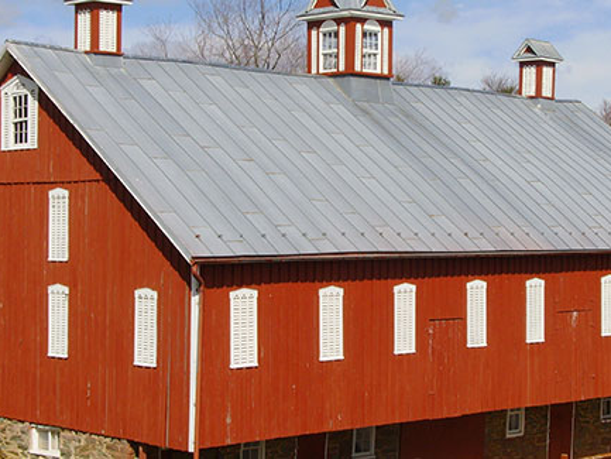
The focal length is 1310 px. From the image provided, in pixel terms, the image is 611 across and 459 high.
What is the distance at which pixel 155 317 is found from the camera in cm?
2394

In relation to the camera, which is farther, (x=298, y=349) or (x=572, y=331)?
(x=572, y=331)

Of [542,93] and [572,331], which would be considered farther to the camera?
[542,93]

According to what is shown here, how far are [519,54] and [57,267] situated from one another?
18.2 meters

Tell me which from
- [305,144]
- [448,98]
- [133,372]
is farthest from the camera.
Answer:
[448,98]

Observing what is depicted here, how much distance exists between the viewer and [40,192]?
26394 mm

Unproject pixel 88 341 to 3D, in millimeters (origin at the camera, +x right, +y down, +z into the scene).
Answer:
(-4160, 2134, 25199)

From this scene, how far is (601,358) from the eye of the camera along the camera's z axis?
1217 inches

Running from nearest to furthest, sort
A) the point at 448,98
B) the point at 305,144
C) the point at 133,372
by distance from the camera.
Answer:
1. the point at 133,372
2. the point at 305,144
3. the point at 448,98

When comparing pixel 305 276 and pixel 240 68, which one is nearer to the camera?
pixel 305 276

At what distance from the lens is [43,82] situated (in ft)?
84.4

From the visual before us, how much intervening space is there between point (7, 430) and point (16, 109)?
6610 mm

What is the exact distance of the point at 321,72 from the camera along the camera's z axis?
3394 centimetres

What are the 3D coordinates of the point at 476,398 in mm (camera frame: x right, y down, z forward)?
(3663, 3632, 28180)

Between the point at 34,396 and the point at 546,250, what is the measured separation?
11.4 metres

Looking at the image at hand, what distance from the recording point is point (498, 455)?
30924 mm

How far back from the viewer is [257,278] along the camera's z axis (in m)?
24.0

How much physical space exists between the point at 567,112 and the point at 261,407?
1790 cm

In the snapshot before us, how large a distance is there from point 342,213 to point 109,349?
17.5ft

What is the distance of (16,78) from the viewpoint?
88.0 feet

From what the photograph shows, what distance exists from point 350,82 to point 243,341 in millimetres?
11007

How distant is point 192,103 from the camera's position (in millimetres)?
28313

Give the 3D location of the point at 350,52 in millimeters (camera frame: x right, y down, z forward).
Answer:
(1147, -4482, 33400)
